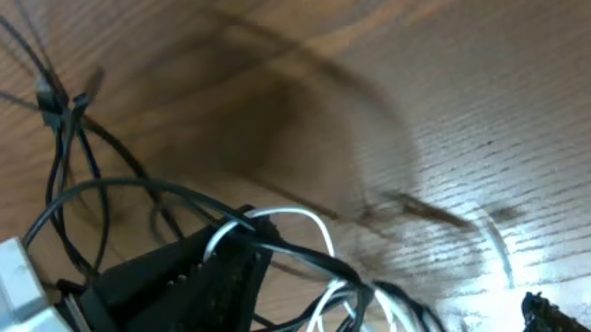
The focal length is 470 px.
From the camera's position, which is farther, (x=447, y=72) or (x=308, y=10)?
(x=308, y=10)

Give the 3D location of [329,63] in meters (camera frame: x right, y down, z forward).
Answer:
(0.020, -0.058, 0.266)

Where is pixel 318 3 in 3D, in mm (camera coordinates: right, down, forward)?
(13, -88, 258)

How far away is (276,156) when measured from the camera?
11.97 inches

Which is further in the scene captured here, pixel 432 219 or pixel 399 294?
pixel 399 294

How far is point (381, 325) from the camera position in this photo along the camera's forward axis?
31.1 centimetres

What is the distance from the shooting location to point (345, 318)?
323 millimetres

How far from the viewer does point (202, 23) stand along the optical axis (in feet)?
0.972

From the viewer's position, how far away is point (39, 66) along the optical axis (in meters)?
0.377

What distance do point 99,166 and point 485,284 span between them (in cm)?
30.2

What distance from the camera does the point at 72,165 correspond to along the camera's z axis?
40.0 centimetres

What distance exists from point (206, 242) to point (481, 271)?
15.9 cm

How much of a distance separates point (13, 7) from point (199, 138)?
17.5 cm

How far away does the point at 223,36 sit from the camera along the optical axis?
0.959 feet

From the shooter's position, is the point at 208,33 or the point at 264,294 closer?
the point at 208,33

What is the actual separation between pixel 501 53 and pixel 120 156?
281mm

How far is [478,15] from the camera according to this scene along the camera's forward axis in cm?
22.2

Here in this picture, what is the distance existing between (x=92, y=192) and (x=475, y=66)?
0.317 m

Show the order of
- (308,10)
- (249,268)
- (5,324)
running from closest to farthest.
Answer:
(5,324), (249,268), (308,10)

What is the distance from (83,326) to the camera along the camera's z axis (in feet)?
0.714

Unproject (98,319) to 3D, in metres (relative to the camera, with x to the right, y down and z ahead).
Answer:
(-0.087, 0.069, 0.213)

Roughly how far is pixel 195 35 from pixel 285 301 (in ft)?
0.639

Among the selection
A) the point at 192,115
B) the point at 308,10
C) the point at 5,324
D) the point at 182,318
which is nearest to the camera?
the point at 5,324
